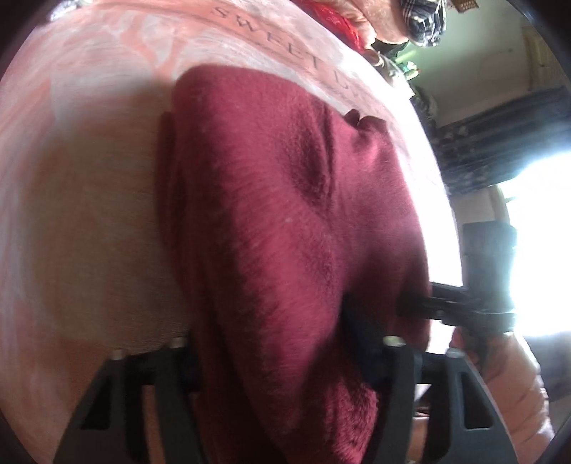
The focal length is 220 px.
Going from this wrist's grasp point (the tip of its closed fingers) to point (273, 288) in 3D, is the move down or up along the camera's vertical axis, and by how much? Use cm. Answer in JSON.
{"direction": "up", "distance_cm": 2.0}

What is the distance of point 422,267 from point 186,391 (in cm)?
18.9

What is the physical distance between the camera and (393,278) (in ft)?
0.49

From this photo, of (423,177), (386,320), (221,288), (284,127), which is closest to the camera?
(221,288)

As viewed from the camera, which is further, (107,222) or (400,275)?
(400,275)

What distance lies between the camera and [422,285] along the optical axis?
0.518 feet

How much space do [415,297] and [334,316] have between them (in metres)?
0.10

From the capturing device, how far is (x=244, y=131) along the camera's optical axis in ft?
0.25

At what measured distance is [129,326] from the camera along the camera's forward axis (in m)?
0.08

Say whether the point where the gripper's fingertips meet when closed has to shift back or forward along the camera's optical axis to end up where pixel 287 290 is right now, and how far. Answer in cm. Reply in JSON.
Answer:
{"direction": "back", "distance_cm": 5.6}

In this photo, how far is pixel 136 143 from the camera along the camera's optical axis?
9.5 cm

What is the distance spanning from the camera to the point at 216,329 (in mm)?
75

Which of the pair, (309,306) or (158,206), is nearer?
(309,306)

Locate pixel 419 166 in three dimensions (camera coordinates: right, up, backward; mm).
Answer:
(325, 185, -438)

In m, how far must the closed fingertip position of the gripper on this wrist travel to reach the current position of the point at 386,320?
0.08

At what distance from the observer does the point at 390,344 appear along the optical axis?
0.07 m

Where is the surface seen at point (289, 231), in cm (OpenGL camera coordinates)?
(0.2, 0.4, -8.1)

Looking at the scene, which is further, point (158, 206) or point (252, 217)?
point (158, 206)

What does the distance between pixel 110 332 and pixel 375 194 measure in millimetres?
187

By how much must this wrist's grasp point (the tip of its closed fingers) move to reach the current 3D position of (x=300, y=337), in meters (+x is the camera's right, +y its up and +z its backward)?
(0.006, 0.001, 0.057)

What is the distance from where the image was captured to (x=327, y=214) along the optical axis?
0.11 meters

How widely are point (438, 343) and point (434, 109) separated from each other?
235.8 centimetres

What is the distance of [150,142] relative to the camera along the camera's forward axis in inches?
3.97

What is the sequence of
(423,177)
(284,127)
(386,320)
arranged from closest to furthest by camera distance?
(284,127), (386,320), (423,177)

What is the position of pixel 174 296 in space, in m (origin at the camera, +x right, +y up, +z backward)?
(-0.056, -0.028, -0.099)

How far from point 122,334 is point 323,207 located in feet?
0.39

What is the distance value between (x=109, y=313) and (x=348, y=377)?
0.377ft
